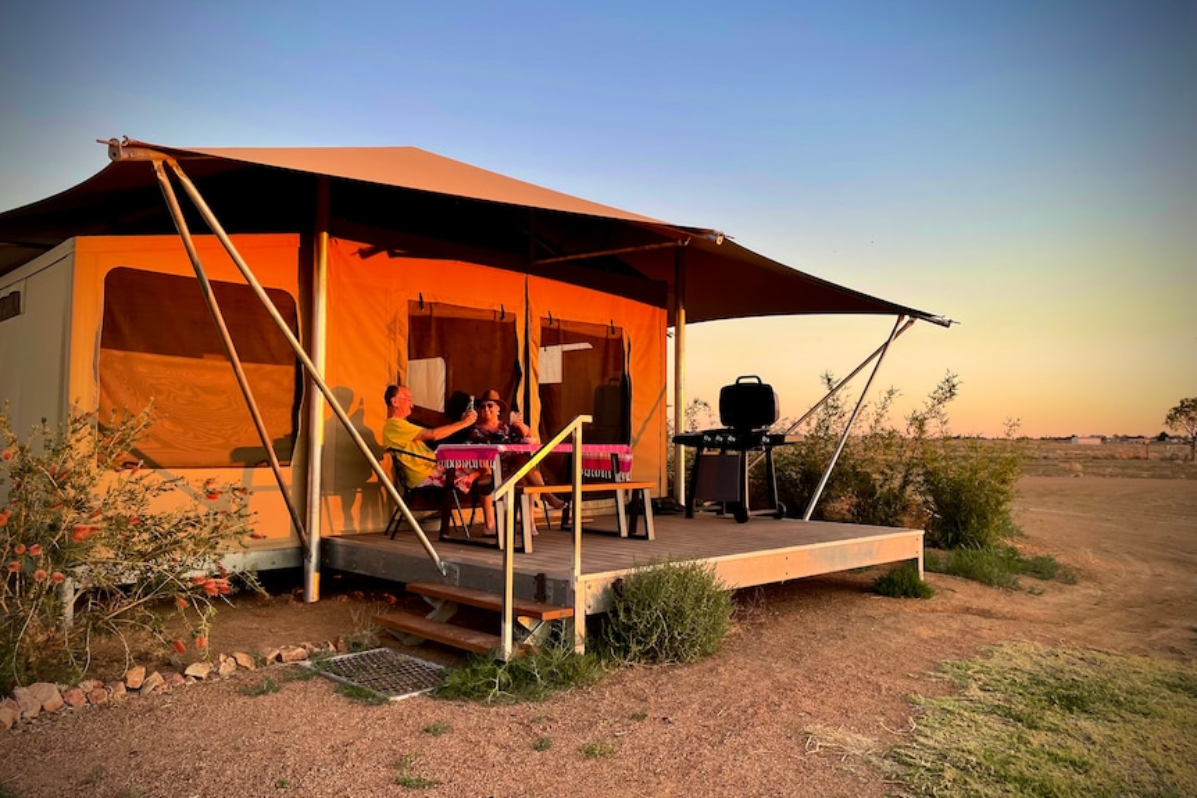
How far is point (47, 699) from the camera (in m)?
3.21
